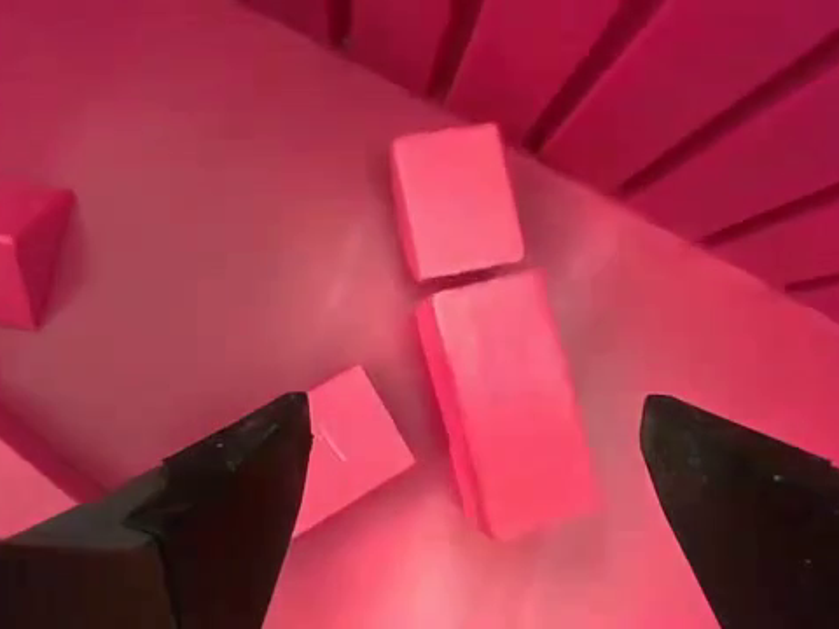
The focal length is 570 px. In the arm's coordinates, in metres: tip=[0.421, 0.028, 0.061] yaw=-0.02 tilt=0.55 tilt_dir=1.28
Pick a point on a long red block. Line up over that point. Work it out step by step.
Long red block: pixel (507, 406)
Where the gripper would land: (434, 420)
Error right in the image ≈ 0.017 m
Error up in the image ≈ 0.004 m
Image right, in the arm's axes = (cos(yaw), sin(yaw)) = (cos(-0.02), sin(-0.02)) = (1.000, -0.020)
Image up, in the arm's axes = (-sin(yaw), cos(yaw)) = (0.020, 1.000)
Move = error right × image right + error up × image up = 0.017 × (1.000, -0.020) + 0.004 × (0.020, 1.000) = (0.017, 0.004) m
New position = tip + move = (0.421, 0.028) + (0.017, 0.004) = (0.438, 0.032) m
Distance to move = √(0.017² + 0.004²) = 0.017 m
Lined up to begin with (within 0.02 m)? 0.017 < 0.02, so yes
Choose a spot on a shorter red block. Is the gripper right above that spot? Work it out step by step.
Shorter red block: pixel (457, 198)
Where the gripper would land: (434, 420)
Error right in the image ≈ 0.004 m
Error up in the image ≈ 0.060 m
Image right, in the arm's axes = (cos(yaw), sin(yaw)) = (cos(-0.02), sin(-0.02)) = (1.000, -0.020)
Image up, in the arm's axes = (-sin(yaw), cos(yaw)) = (0.020, 1.000)
Move = error right × image right + error up × image up = 0.004 × (1.000, -0.020) + 0.060 × (0.020, 1.000) = (0.005, 0.060) m
New position = tip + move = (0.421, 0.028) + (0.005, 0.060) = (0.426, 0.088) m
Distance to move = √(0.005² + 0.060²) = 0.060 m
Lined up (within 0.02 m)? 0.060 ≥ 0.02, so no
